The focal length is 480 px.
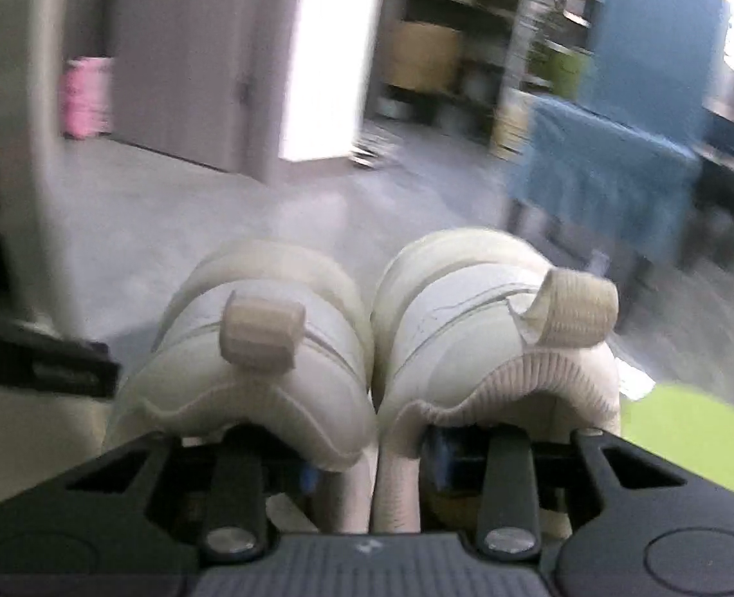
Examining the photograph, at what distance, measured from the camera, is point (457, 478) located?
86mm

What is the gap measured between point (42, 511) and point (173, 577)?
0.03 m

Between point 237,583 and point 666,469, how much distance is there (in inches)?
2.83

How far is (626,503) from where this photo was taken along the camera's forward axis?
60 mm

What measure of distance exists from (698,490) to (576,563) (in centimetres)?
2.8

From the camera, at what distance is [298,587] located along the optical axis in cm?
5.0

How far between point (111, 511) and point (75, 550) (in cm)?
1.0

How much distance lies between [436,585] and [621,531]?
1.09 inches

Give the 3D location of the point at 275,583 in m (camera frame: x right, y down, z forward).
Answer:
(-0.011, 0.035, 0.051)

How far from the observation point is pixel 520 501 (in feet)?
0.22

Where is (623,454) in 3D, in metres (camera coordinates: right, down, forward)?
(0.048, 0.029, 0.077)

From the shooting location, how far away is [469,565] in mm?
54

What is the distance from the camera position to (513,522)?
2.47 inches

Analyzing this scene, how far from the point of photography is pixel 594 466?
0.07 metres

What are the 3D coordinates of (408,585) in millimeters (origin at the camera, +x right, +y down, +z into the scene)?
(5, 35, 51)

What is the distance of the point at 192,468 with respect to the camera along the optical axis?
81 mm

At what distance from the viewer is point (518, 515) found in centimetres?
6.4
